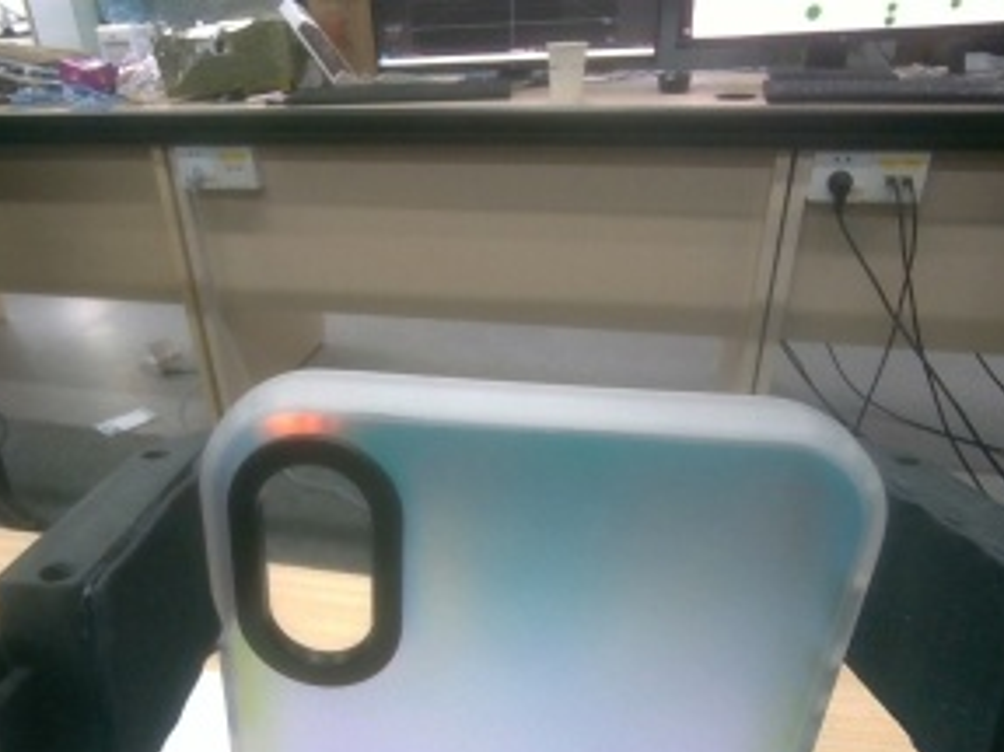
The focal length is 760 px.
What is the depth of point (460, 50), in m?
1.668
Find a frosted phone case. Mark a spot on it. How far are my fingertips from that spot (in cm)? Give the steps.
Where the fingertips would meet: pixel (508, 465), depth ≈ 11.2 cm
Frosted phone case: pixel (578, 690), depth ≈ 8.5 cm
Forward = object depth - fingertip depth = 8.5 - 11.2 = -2.7 cm
Right of the fingertips ≈ 0.6 cm
Down from the fingertips ≈ 2.4 cm
Total distance = √(forward² + right² + down²) = √((-2.7)² + 0.6² + 2.4²) = 3.7 cm
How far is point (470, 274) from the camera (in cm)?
154.8
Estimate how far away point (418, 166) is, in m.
1.454
